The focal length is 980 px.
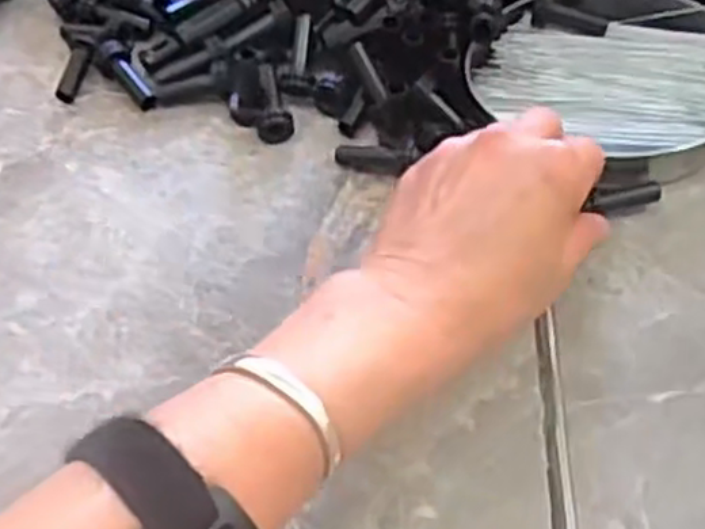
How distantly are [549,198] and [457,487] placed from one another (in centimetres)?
11.7

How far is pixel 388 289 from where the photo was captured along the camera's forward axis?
34.1cm

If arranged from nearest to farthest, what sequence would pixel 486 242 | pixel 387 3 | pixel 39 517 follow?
pixel 39 517 → pixel 486 242 → pixel 387 3

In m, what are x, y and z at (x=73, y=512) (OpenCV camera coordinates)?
(-0.076, 0.067, 0.266)

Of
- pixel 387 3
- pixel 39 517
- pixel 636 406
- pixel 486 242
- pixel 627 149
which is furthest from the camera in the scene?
pixel 387 3

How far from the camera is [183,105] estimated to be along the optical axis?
49.2cm

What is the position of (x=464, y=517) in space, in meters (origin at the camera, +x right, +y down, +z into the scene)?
(0.043, 0.097, 0.369)

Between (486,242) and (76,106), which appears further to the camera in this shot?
(76,106)

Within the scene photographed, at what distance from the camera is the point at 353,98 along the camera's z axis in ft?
1.56

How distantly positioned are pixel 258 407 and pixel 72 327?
153mm

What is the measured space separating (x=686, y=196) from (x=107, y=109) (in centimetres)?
28.3

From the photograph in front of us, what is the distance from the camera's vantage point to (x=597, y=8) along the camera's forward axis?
478mm

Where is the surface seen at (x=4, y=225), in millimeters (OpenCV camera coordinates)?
(-159, -18, 454)

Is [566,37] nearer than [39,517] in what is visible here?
No

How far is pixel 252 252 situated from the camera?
441mm

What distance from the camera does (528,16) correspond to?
48.8 centimetres

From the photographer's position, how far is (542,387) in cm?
39.9

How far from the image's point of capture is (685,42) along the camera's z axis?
482 mm

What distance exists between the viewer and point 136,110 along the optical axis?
49.1 cm

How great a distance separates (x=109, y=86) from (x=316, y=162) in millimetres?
116

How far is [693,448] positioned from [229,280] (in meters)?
0.21

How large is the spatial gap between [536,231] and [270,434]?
0.405 feet
